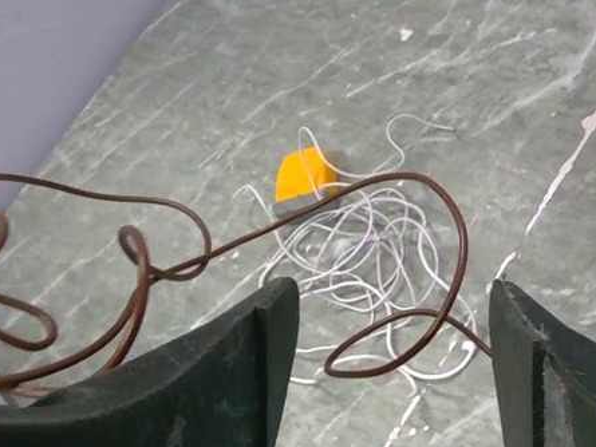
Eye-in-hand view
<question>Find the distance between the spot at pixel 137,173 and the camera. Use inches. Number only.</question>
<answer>23</answer>
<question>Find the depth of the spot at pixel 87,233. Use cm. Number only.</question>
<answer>58</answer>
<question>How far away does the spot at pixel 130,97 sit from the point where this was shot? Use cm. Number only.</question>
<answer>64</answer>
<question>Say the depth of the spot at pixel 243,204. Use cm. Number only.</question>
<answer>49</answer>
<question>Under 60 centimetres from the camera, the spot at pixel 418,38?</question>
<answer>yes</answer>
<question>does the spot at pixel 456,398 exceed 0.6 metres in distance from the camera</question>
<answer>no</answer>
